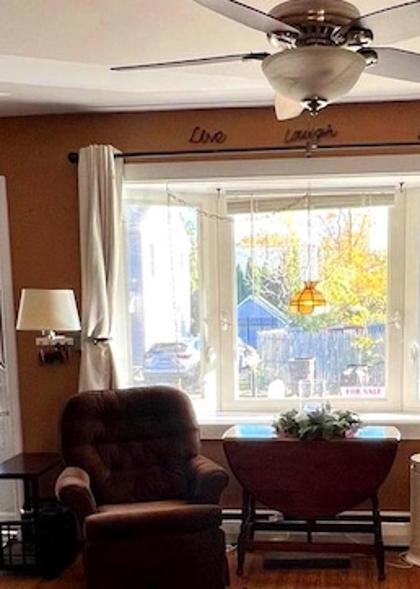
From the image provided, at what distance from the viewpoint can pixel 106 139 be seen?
456 centimetres

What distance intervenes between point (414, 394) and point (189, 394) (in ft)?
4.17

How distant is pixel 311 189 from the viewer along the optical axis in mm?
4581

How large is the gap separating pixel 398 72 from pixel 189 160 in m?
1.97

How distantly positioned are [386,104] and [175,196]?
3.95 ft

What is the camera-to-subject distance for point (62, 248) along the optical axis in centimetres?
454

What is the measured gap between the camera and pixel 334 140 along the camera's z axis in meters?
4.40

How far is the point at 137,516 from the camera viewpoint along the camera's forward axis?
337 centimetres

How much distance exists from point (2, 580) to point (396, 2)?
3048 mm

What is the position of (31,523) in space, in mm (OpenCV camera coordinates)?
(-917, 1170, 3977)

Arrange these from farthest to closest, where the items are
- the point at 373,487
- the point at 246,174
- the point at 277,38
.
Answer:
1. the point at 246,174
2. the point at 373,487
3. the point at 277,38

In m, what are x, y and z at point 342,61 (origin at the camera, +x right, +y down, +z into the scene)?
(0.36, -0.61, 2.32)

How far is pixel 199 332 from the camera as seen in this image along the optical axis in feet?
15.2

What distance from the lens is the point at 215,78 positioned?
3921 mm

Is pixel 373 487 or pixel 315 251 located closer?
pixel 373 487

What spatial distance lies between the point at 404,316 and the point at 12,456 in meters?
2.34

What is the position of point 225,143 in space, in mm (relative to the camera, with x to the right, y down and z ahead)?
(81, -760, 4471)

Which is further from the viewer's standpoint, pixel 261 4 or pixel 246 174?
pixel 246 174

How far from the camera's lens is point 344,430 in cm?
385

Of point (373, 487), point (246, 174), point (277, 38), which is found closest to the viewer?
point (277, 38)

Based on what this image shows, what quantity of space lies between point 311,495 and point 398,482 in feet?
2.45

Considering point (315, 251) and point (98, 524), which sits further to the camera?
point (315, 251)

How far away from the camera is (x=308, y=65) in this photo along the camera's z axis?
91.5 inches
